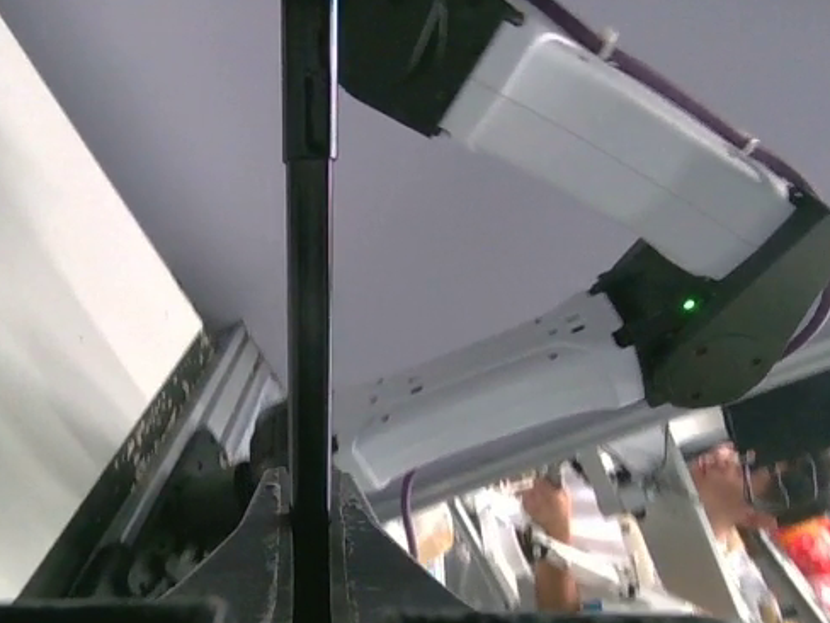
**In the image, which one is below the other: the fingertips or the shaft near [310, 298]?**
The fingertips.

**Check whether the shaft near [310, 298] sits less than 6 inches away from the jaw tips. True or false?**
True.

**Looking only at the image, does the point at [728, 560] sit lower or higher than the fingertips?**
Lower.

